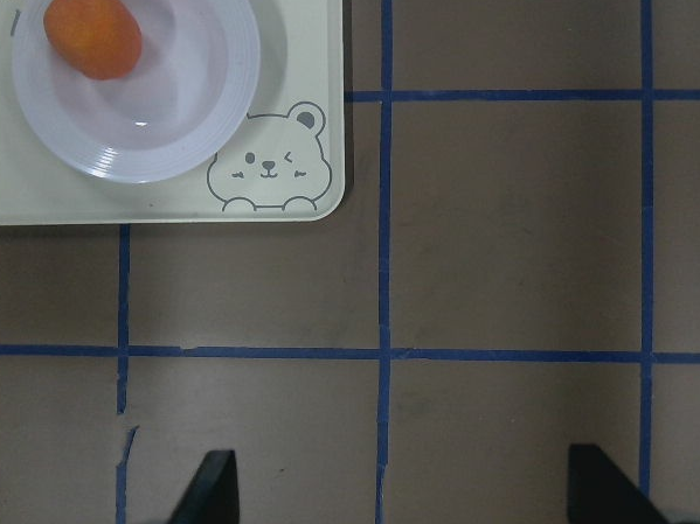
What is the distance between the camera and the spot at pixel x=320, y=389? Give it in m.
0.504 m

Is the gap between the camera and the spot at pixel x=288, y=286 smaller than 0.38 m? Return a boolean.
false

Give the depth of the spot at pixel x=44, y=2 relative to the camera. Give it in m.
0.489 m

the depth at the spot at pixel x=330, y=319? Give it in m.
0.504 m

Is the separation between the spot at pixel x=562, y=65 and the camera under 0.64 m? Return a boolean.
true

